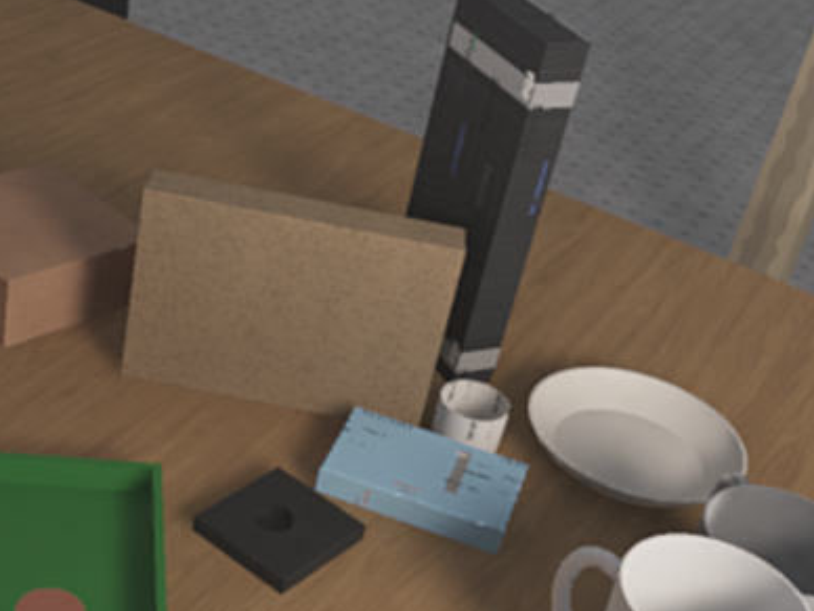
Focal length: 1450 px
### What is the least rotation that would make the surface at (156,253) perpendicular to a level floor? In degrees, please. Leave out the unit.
0

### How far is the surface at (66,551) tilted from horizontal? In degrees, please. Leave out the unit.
0

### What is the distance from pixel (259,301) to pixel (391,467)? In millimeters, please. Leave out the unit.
131

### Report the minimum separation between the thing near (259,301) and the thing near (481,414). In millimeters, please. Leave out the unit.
8

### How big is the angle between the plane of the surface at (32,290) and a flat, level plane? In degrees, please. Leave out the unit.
90

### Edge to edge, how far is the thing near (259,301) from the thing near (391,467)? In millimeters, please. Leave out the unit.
10

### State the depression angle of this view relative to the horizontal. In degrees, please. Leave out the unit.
30

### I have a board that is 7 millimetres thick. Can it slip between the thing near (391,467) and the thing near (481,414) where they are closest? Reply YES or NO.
NO

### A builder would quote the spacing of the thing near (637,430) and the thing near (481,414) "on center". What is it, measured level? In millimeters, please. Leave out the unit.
112

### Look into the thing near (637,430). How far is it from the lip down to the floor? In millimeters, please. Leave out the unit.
20

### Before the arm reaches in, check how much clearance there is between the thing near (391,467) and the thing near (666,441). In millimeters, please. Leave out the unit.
21

